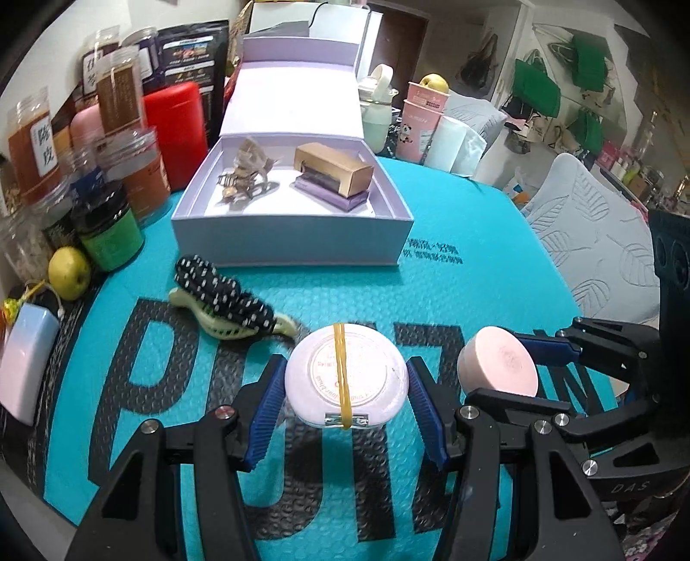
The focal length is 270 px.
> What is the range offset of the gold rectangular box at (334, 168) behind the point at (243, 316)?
I'd say 5.0 inches.
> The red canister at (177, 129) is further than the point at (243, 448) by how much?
7.1 inches more distance.
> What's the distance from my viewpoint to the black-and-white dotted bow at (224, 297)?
Its depth is about 6.4 inches.
